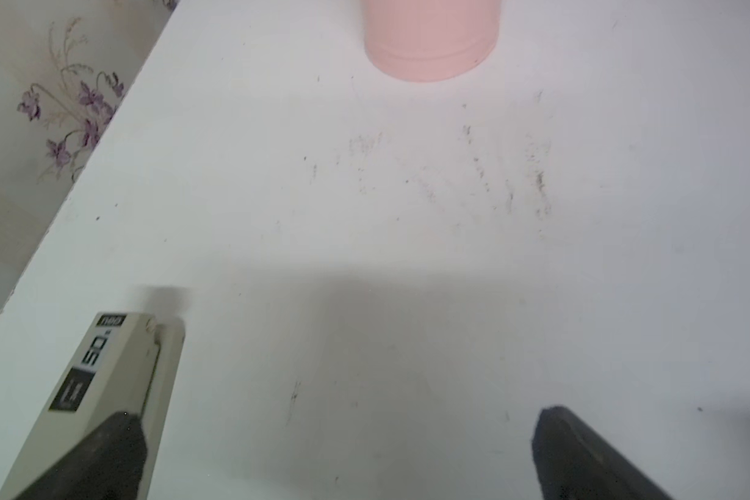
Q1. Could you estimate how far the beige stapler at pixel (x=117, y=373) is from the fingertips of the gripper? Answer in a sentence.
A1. The gap from the gripper tips to the beige stapler at pixel (x=117, y=373) is around 122 mm.

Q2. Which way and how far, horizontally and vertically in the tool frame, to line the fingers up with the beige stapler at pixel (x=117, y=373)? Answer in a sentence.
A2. The sideways and vertical offset from the gripper's axis to the beige stapler at pixel (x=117, y=373) is 93 mm left and 51 mm down.

